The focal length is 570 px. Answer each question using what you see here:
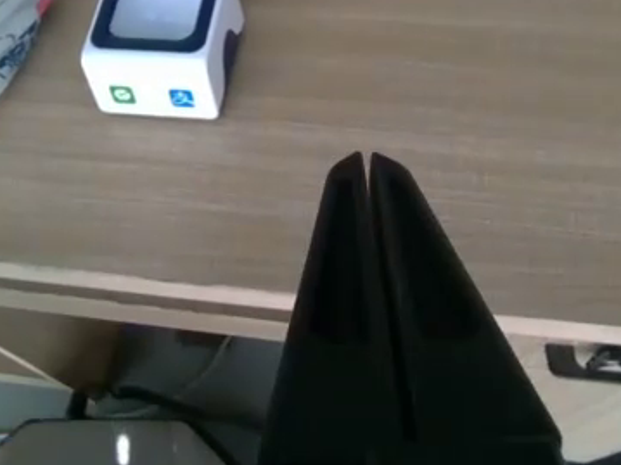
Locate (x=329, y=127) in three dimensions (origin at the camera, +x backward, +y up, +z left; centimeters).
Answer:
(-42.9, 8.1, -1.5)

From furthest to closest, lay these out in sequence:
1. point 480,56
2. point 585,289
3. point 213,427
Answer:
point 213,427
point 480,56
point 585,289

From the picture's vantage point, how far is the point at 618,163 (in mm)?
417

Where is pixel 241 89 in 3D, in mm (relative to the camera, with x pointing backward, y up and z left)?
(-449, 116, 56)

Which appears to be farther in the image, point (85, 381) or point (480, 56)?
point (85, 381)

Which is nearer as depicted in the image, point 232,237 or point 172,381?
point 232,237

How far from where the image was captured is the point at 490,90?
44.7 centimetres

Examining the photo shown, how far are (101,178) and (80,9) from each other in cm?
19.5

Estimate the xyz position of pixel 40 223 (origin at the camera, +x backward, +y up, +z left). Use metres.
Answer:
(-0.396, 0.006, 0.189)

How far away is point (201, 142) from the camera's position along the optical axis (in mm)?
423

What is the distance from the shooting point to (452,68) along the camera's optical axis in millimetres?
460

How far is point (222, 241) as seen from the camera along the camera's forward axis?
385 mm

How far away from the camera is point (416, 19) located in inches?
19.25

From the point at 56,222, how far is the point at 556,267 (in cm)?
34.5

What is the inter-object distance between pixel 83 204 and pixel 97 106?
0.092m

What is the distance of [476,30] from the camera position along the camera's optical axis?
1.583 feet

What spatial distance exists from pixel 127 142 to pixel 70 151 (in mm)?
43

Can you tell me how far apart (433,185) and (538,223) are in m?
0.077

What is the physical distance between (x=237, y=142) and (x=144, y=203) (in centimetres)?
8.2

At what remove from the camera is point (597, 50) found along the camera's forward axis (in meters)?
0.471

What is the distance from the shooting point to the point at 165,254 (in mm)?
381

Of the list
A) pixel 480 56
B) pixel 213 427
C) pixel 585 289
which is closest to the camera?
pixel 585 289
